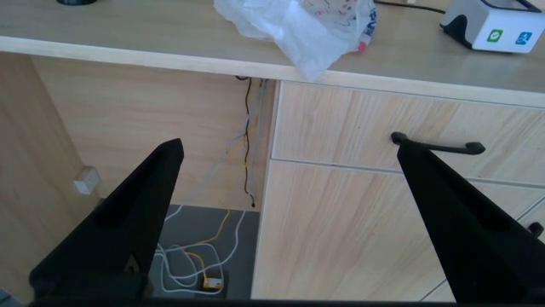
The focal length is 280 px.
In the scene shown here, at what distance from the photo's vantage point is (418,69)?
0.36 meters

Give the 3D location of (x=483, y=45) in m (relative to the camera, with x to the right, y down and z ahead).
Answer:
(0.303, -0.164, 0.406)

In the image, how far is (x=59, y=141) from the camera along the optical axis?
3.280 feet

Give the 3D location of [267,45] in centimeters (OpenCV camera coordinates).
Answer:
(-0.9, -15.0, 37.3)

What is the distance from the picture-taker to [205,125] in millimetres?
998

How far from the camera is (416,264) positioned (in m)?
0.62

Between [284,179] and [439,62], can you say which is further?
[284,179]

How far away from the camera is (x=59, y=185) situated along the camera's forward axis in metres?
1.02

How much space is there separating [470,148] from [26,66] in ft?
3.83

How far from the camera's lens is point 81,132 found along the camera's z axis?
1.06 metres

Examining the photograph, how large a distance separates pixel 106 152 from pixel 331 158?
1.03 meters

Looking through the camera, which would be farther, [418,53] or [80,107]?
[80,107]

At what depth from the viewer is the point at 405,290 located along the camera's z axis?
701 millimetres

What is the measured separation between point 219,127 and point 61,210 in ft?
2.27

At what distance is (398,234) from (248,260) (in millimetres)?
755

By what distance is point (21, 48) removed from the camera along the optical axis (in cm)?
35.0

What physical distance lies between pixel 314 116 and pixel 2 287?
110.8 cm

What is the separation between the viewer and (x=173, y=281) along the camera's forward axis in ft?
3.56

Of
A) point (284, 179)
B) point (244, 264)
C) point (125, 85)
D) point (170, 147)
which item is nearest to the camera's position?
point (170, 147)

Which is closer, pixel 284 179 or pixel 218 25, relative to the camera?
pixel 218 25

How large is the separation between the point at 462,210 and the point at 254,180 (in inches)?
42.87

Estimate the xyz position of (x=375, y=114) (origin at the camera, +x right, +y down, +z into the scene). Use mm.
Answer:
(137, -59, 380)

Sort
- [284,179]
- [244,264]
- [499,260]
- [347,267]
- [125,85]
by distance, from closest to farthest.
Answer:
[499,260], [284,179], [347,267], [125,85], [244,264]
